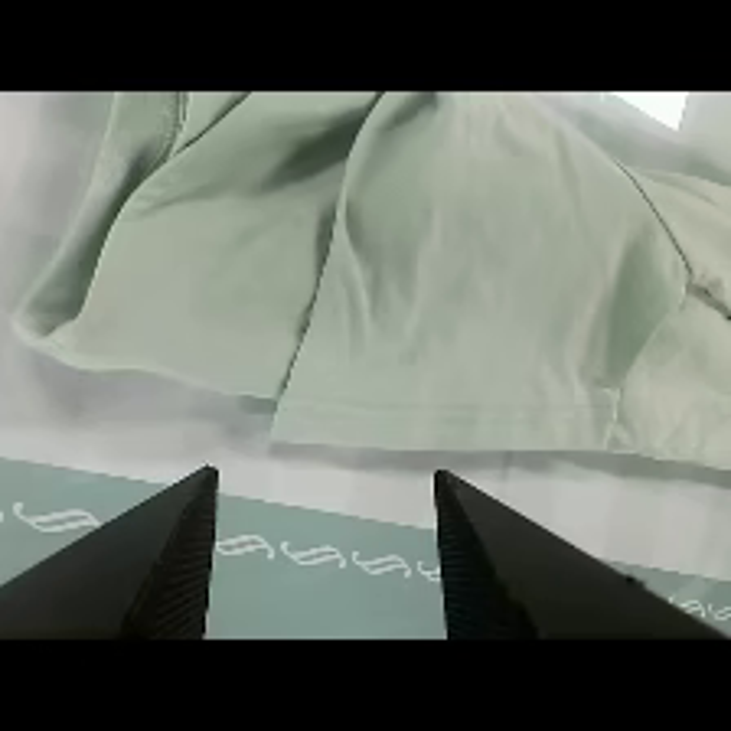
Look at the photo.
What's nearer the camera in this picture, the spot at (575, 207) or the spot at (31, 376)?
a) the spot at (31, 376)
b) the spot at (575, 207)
a
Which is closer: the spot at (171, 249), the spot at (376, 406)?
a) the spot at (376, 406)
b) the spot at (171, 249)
b
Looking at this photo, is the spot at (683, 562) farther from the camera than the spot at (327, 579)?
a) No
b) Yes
b
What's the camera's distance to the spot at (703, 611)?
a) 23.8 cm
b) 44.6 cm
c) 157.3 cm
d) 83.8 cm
b
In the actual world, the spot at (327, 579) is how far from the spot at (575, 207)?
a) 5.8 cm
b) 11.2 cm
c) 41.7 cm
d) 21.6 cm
d
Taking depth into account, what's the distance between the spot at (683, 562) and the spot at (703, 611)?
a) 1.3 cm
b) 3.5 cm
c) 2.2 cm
b
